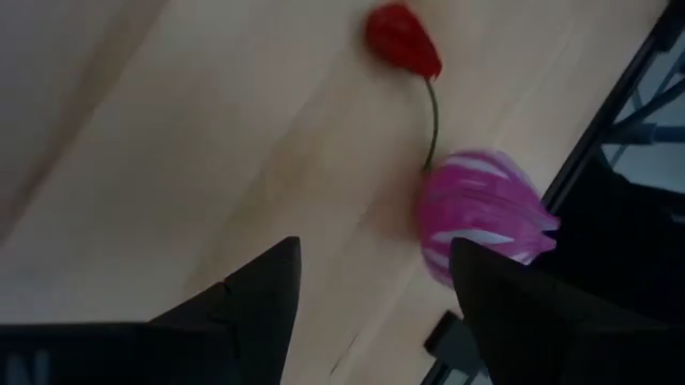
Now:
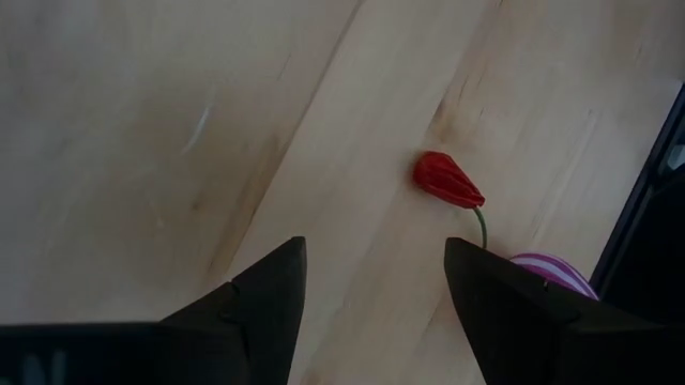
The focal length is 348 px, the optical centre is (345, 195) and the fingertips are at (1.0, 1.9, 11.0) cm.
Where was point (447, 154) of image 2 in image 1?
[409, 9]
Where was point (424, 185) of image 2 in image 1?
[376, 46]
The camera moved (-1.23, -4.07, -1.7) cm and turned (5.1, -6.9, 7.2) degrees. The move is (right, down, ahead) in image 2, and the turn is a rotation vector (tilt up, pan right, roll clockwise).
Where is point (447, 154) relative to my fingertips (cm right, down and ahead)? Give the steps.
Match in image 1: (409, 9)
Lens distortion: small
Corrected for the turn = (409, 9) rotated by (-5.1, 6.9, -7.2) degrees = (428, 34)
Parallax in y = 34 - 154 = -120 px
Pixels from centre = 34 - 195 = -161 px
Depth = (focal length * move down - pixels from centre * move ahead) / parallax = (348 * (-4.07) - (-161) * (-1.7)) / (-120) = (-1416.36 - 273.7) / (-120) = -1690.06 / (-120) = 14.1 cm
Right of the camera = (x - centre x) * depth / focal length = (447 - 345) * 14.1 / 348 = 4.1 cm
Down from the camera = (y - centre y) * depth / focal length = (154 - 195) * 14.1 / 348 = -1.7 cm
Offset = (right, down, depth) - fingertips = (4.1, -1.7, 14.1) - (1.0, 1.9, 11.0) = (3.1, -3.6, 3.1) cm
Between the fingers? no
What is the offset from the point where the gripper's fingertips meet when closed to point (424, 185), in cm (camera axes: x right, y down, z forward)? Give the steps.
Match in image 1: (376, 46)
Lens distortion: small
Corrected for the turn = (376, 46) rotated by (-5.1, 6.9, -7.2) degrees = (400, 74)
Parallax in y = 74 - 185 = -111 px
Pixels from centre = 74 - 195 = -121 px
Depth = (focal length * move down - pixels from centre * move ahead) / parallax = (348 * (-4.07) - (-121) * (-1.7)) / (-111) = (-1416.36 - 205.7) / (-111) = -1622.06 / (-111) = 14.6 cm
Right of the camera = (x - centre x) * depth / focal length = (424 - 345) * 14.6 / 348 = 3.3 cm
Down from the camera = (y - centre y) * depth / focal length = (185 - 195) * 14.6 / 348 = -0.4 cm
Offset = (right, down, depth) - fingertips = (3.3, -0.4, 14.6) - (1.0, 1.9, 11.0) = (2.3, -2.3, 3.6) cm
Between the fingers? no
